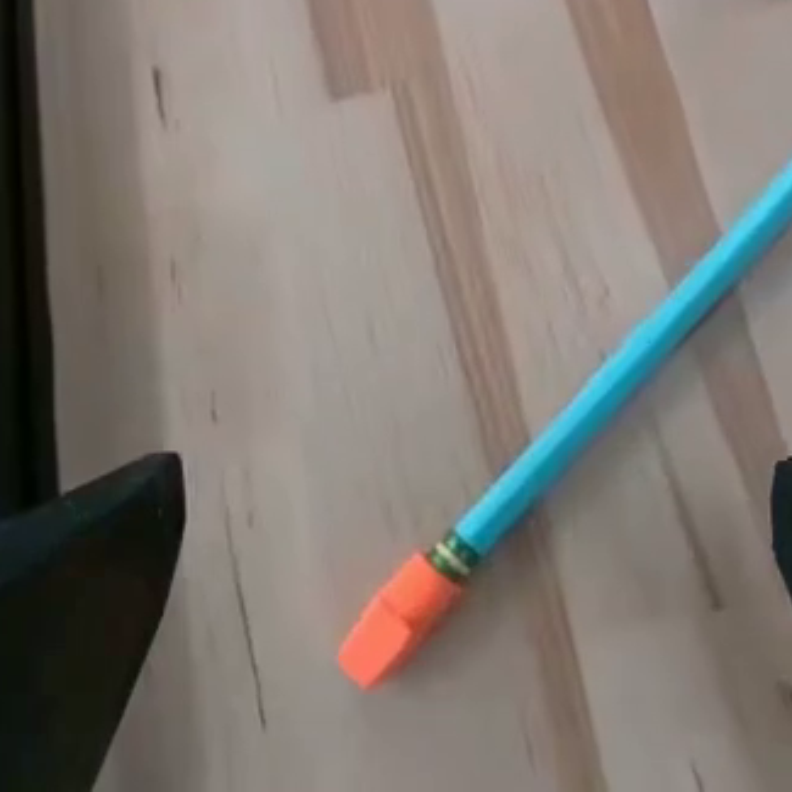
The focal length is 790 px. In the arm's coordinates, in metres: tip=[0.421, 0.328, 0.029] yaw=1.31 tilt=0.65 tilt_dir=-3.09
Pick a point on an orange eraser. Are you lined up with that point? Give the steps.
Orange eraser: pixel (400, 620)
Where the gripper would land, going straight down: (520, 514)
Offset right in the image ≈ -0.021 m
Offset up in the image ≈ -0.018 m
Image right, in the arm's axes = (cos(yaw), sin(yaw)) = (cos(1.31), sin(1.31)) = (0.258, 0.966)
Image up, in the arm's axes = (-sin(yaw), cos(yaw)) = (-0.966, 0.258)
Move = offset right × image right + offset up × image up = -0.021 × (0.258, 0.966) + (-0.018) × (-0.966, 0.258) = (0.012, -0.025) m
Target = tip + move = (0.421, 0.328) + (0.012, -0.025) = (0.433, 0.303) m
Length of the move = √(0.012² + (-0.025)²) = 0.028 m
Lined up (within 0.02 m)? 0.028 ≥ 0.02, so no
